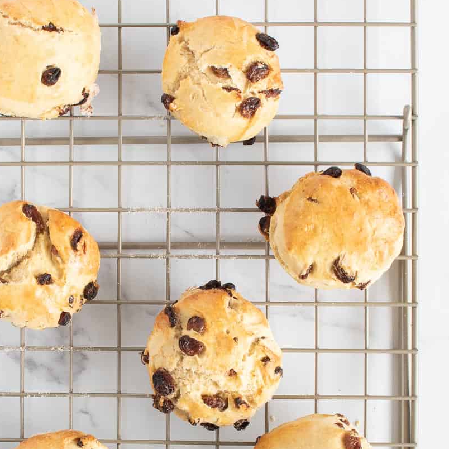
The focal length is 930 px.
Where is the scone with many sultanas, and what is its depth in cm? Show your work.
Pixel: (212, 358)
Opposite edges: (201, 286), (222, 425)
Size in pixels = √((222 − 201)² + (425 − 286)²) = 141 px
True size ≈ 6.8 cm
Depth = focal length × true size ÷ size in pixels = 930 × 6.8 ÷ 141 = 44.9 cm
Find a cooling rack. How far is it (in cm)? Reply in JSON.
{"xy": [105, 384], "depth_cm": 52.0}
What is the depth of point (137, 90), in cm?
51.3
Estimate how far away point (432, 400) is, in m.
0.53
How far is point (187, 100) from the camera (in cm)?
45.6
